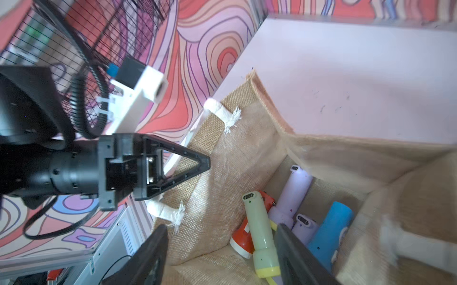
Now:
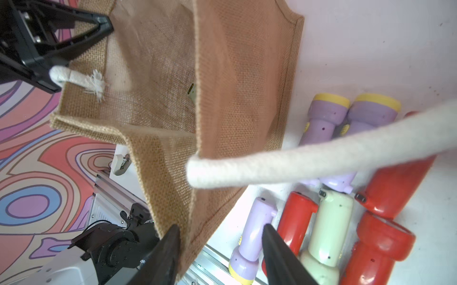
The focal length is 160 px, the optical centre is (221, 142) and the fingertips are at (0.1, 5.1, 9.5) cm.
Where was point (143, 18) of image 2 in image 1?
[236, 150]
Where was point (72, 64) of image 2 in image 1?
[165, 194]
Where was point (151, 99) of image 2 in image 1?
[213, 218]
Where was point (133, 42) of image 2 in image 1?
[220, 168]
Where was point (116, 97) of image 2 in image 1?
[188, 225]
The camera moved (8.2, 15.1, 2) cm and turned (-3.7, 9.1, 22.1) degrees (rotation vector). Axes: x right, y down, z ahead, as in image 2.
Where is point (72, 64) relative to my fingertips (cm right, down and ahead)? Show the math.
Same point in image 1: (165, 194)
Lens distortion: small
Without the rotation = (165, 194) rotated by (3.7, -9.1, -22.1) degrees = (160, 208)
Disparity in y = 208 − 64 = 144 px
Pixels from centre = 208 − 142 = 66 px
Depth = (focal length × move down − pixels from centre × move ahead) ÷ disparity = (160 × 15.1 − 66 × 2) ÷ 144 = (2416 − 132) ÷ 144 = 2284 ÷ 144 = 15.9 cm
Right of the camera ≈ -14.9 cm
Down from the camera ≈ -7.3 cm
Offset = (right, down, depth) − fingertips = (-14.9, -7.3, 15.9) − (0.1, 5.1, 9.5) = (-15.0, -12.4, 6.4) cm
Would the fingertips close on that exact spot? no
